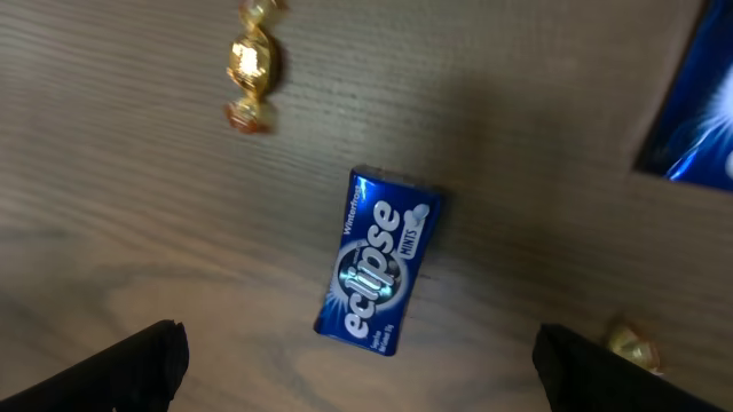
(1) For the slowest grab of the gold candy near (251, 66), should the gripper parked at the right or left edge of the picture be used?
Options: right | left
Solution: right
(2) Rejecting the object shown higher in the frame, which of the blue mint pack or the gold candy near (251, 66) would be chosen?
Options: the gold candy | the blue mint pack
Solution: the blue mint pack
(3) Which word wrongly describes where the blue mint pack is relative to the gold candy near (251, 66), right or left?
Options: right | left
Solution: left
